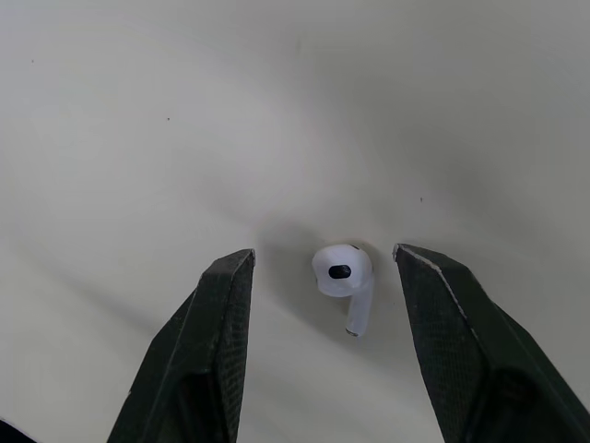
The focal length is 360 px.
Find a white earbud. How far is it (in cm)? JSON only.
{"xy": [343, 268], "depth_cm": 11.7}
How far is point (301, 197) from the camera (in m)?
0.118
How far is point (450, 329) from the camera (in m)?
0.069
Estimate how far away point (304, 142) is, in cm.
11.2
